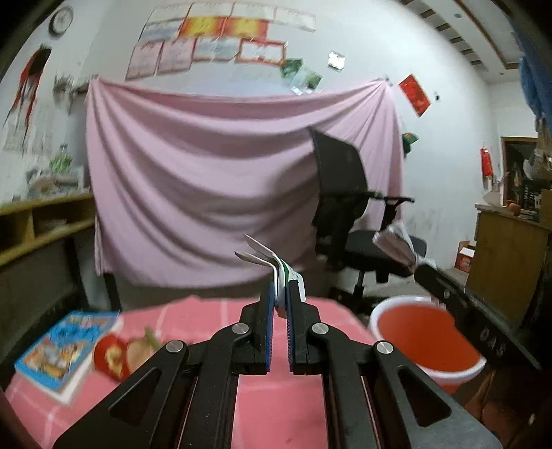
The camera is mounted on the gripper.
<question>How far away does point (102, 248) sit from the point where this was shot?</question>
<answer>78.0 cm</answer>
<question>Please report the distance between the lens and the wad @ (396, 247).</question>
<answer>15.6 cm</answer>
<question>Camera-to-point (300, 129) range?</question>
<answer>99.8 cm</answer>
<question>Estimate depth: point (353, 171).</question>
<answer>100.8 cm</answer>
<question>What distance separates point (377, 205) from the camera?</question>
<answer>117.3 cm</answer>
